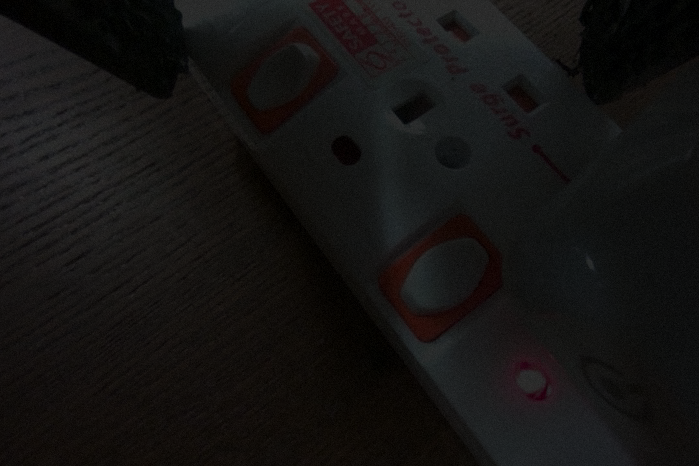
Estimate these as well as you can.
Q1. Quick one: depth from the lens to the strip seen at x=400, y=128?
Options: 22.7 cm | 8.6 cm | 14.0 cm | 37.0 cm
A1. 8.6 cm

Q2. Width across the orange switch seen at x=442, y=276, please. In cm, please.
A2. 2.1 cm

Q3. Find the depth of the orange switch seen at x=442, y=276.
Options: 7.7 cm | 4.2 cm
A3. 7.7 cm

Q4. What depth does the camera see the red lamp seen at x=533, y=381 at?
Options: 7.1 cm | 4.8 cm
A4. 7.1 cm

